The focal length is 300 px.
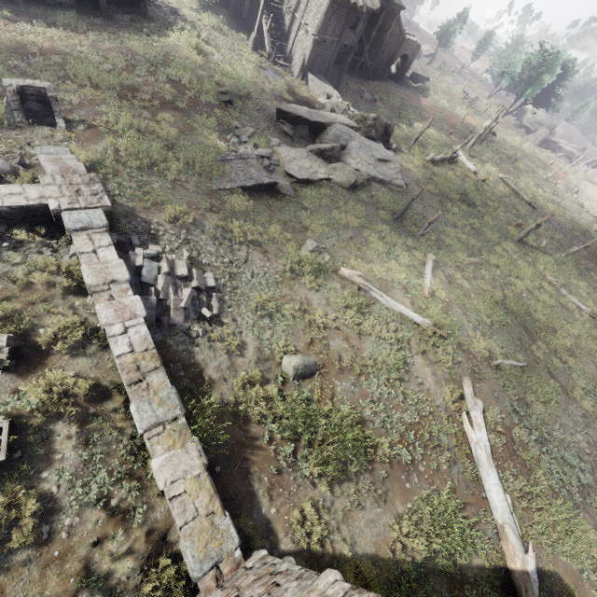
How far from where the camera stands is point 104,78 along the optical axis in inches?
527

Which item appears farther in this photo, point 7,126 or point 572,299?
point 572,299

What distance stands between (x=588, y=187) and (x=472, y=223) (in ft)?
102

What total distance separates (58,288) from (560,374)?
20468mm

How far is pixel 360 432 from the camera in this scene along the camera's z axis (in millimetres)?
7863

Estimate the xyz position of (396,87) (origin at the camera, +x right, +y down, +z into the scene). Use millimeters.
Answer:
(13898, -29839, 42156)

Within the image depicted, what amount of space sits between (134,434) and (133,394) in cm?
82

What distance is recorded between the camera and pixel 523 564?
7.04 m

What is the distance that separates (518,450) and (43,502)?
1199cm

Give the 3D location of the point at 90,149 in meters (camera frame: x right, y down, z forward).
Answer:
(-7.28, -5.22, 10.47)

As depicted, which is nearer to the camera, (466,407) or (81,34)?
(466,407)

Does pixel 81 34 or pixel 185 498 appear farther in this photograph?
pixel 81 34

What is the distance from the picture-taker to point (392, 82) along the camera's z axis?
42875 mm

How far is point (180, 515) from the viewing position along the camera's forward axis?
5.29 m

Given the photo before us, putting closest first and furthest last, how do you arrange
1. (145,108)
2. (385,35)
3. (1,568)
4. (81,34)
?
(1,568) < (145,108) < (81,34) < (385,35)

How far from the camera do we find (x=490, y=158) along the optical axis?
37000mm

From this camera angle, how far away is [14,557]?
4488mm

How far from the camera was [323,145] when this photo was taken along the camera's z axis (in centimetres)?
1773

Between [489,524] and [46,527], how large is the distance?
9721 mm

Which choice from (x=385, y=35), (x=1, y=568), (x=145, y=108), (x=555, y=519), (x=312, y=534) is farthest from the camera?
(x=385, y=35)

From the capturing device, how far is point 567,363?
1560 centimetres

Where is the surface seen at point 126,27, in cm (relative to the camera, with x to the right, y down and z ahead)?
(-1094, -1722, 1897)

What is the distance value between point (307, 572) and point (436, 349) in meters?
9.46
